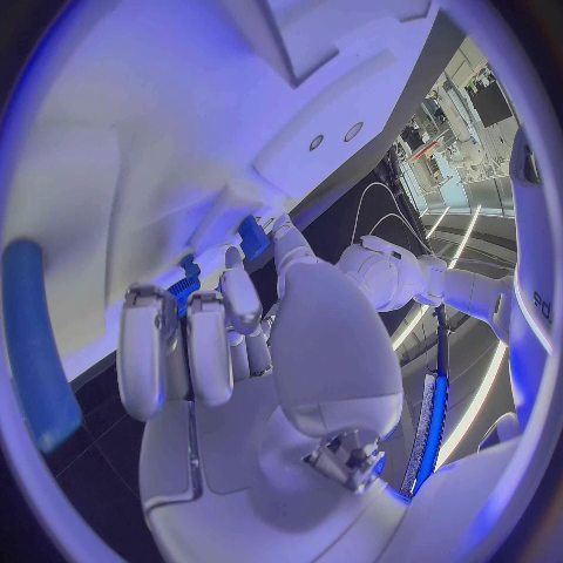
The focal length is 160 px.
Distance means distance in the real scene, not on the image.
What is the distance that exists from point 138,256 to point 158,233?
1.8cm

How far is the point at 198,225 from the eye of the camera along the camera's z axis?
10.4cm

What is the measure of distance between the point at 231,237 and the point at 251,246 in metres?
0.029

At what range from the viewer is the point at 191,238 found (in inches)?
4.39

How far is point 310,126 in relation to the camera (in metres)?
0.078

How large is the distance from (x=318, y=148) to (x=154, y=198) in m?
0.119

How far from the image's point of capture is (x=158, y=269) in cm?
10.6

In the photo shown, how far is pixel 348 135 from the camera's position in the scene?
117 mm

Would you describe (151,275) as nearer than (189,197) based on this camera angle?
No

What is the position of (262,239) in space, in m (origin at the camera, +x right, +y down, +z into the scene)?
(-0.012, -0.028, 0.135)

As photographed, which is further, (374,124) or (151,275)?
(374,124)

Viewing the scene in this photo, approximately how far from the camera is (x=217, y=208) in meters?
0.100

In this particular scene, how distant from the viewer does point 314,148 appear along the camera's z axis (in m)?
0.106

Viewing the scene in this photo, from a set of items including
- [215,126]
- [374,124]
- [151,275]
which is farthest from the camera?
[374,124]

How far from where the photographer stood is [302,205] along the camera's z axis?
0.278 meters

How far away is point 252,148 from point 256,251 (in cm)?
7.0

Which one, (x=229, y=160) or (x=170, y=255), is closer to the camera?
(x=229, y=160)

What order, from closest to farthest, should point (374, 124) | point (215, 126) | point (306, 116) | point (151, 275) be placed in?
point (215, 126)
point (306, 116)
point (151, 275)
point (374, 124)

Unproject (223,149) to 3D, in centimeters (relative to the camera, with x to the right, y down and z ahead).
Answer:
(-2.5, -5.0, 6.3)

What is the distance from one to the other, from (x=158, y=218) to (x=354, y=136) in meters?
0.182

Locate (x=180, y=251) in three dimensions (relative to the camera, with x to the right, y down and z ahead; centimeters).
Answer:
(-7.7, -1.9, 11.3)

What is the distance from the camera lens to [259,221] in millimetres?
167

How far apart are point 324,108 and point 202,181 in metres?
0.077
